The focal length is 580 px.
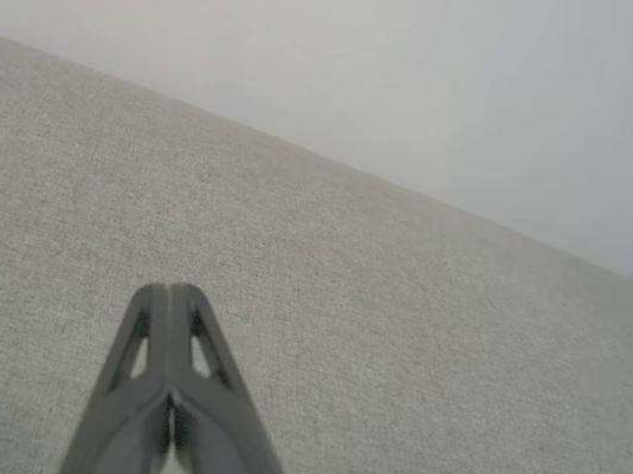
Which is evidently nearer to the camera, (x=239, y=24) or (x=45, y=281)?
(x=45, y=281)

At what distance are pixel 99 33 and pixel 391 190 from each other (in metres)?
0.347

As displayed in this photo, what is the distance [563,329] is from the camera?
410 mm

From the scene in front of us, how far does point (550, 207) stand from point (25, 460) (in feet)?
2.457

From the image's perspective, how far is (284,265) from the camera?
317mm

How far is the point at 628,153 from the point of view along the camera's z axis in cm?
77.8

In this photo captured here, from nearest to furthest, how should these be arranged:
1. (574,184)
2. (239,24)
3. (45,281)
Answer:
1. (45,281)
2. (239,24)
3. (574,184)

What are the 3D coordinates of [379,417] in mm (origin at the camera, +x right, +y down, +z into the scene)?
(25, 78, 268)

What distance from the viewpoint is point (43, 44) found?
0.561 metres

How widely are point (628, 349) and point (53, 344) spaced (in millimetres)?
376

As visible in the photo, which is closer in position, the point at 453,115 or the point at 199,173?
the point at 199,173

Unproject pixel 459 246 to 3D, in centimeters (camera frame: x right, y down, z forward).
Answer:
(9.5, 0.6, 43.4)

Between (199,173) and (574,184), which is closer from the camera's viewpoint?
(199,173)

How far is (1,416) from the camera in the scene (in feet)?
0.596

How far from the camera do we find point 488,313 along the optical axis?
0.377m

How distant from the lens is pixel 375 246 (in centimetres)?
37.7

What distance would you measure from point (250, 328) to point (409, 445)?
8.3cm

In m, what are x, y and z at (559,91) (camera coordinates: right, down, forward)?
(0.263, -0.163, 0.710)

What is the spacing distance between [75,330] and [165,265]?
0.063 metres

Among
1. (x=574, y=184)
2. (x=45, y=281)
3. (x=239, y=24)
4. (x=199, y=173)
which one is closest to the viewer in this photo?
(x=45, y=281)

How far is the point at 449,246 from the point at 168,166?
20.1 cm

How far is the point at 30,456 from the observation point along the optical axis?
0.587ft

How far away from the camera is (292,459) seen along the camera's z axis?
231mm
